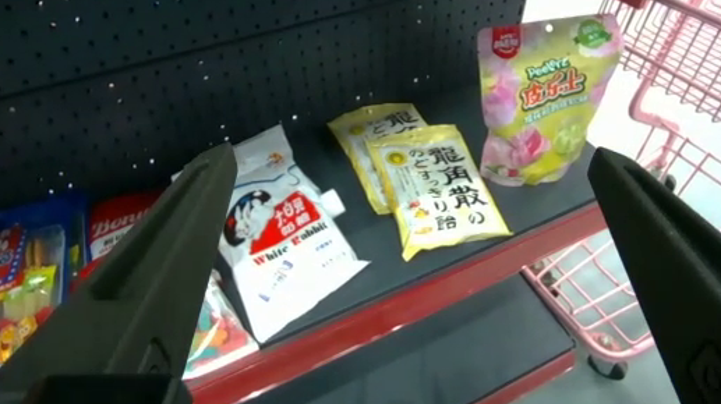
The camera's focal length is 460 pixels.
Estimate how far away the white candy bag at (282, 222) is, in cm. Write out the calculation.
Actual size ≈ 12.1 cm
Edge pixels: (226, 258), (321, 198)
Apparent size = sqrt((321 - 226)^2 + (258 - 198)^2) = 112 px
Distance from the camera = focal length * actual size / apparent size = 460 * 12.1 / 112 = 49.7 cm
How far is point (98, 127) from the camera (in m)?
0.53
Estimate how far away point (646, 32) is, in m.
0.58
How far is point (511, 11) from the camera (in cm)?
68.9
